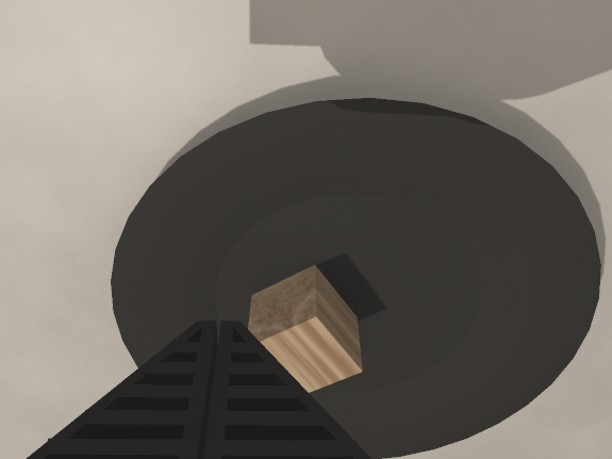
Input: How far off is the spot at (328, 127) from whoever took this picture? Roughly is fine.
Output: roughly 21 cm
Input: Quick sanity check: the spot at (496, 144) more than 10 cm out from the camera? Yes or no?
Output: yes
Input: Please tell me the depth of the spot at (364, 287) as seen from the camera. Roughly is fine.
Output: roughly 27 cm
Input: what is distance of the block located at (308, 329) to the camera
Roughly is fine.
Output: roughly 24 cm
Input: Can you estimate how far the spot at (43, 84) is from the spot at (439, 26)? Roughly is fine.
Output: roughly 14 cm
